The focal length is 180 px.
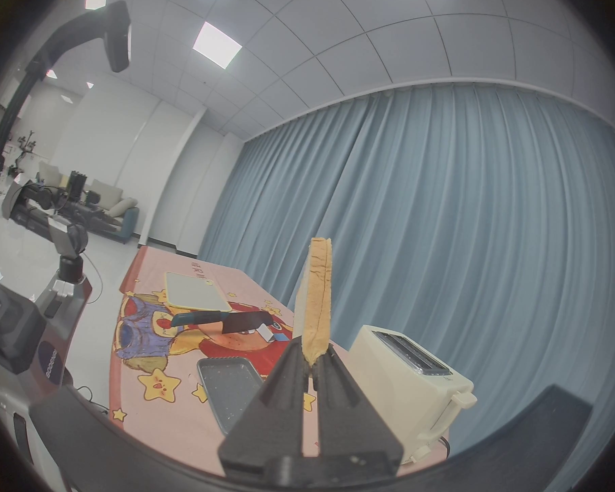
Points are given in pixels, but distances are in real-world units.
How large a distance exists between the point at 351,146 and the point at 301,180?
606mm

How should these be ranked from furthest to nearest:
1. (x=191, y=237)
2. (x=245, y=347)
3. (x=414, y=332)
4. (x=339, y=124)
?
(x=191, y=237) → (x=339, y=124) → (x=414, y=332) → (x=245, y=347)

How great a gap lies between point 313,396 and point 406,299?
2.618 ft

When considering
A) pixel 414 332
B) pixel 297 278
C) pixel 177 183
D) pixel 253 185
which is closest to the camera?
pixel 414 332

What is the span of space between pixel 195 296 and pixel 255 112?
320.3cm

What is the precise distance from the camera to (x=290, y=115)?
2.387 meters

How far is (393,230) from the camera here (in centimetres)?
102.8

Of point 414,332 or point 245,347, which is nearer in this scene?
point 245,347

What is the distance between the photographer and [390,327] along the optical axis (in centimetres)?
87.2

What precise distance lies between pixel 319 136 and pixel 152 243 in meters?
3.567

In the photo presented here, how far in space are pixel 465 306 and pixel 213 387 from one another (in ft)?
3.397

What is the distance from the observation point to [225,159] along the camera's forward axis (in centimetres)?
345.6

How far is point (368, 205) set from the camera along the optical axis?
4.019 feet

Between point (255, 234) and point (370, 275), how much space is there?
1.435m

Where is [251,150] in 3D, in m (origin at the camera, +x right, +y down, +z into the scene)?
(-1.121, -1.899, 3.174)

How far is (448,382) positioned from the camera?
15.7 cm

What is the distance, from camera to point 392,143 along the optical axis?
1205mm

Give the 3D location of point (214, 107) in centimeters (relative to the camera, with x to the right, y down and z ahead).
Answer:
(-174.5, -259.1, 253.6)

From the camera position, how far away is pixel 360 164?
1.359 meters

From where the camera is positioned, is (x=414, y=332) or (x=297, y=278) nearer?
(x=414, y=332)

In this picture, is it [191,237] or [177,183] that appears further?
[191,237]

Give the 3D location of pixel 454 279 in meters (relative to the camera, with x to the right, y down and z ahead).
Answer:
(0.766, 0.173, 0.733)

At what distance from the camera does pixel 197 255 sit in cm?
346.1
